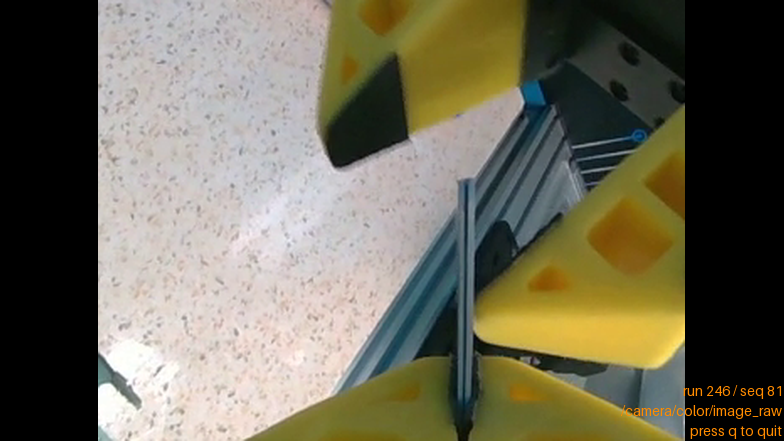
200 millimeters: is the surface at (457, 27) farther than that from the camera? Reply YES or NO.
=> NO
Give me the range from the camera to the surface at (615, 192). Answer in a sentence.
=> Measured from the camera, the surface at (615, 192) is 102 millimeters away.
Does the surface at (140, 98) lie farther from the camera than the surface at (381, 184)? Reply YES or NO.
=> NO
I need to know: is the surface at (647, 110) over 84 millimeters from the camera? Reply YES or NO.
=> YES
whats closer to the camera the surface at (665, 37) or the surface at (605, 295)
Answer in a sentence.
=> Of the surface at (665, 37) and the surface at (605, 295), the shallower in depth is the surface at (605, 295).
